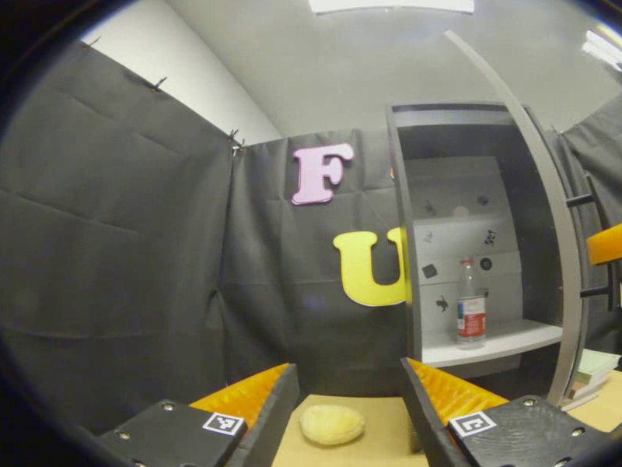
| distance camera to the bottle at 471,304 | 43.6 cm |
| distance camera to the cabinet shelf at 497,342 | 41.2 cm |
| distance camera to the open cabinet at 474,229 | 65.9 cm |
| distance camera to point 417,170 | 77.2 cm |
| distance camera to point 207,279 | 99.7 cm |
